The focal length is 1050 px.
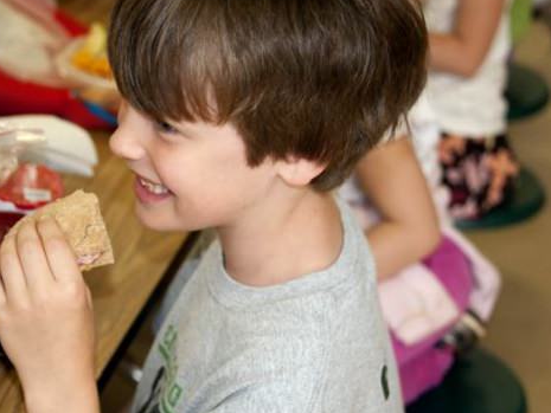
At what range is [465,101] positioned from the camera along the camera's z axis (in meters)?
2.42

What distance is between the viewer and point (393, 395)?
113 cm

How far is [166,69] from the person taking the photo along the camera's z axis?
89 cm

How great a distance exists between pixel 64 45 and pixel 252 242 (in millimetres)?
706

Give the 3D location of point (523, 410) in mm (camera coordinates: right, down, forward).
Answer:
(434, 358, 1878)

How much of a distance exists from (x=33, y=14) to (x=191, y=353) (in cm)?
80

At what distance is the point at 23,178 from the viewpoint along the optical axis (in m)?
1.14

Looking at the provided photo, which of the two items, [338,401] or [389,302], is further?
[389,302]

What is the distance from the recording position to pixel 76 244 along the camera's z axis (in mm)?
905

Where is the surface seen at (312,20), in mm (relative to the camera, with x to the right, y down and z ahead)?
(31, -157, 880)

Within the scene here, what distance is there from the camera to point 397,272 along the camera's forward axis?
1.51 m

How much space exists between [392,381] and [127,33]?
48 cm

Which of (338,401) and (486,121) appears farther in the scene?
(486,121)

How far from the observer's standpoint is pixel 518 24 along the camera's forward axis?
111 inches

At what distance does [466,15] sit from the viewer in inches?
86.2

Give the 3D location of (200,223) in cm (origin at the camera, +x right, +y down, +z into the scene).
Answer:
(-7, 2, 99)

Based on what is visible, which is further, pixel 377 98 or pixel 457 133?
pixel 457 133

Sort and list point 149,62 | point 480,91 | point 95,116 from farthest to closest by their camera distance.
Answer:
point 480,91 > point 95,116 > point 149,62

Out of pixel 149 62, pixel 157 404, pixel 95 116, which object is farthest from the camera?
pixel 95 116

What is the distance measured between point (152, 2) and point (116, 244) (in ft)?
1.25

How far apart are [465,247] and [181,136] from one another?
88 centimetres

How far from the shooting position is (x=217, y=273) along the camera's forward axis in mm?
1068

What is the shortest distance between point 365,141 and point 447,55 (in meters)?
1.25
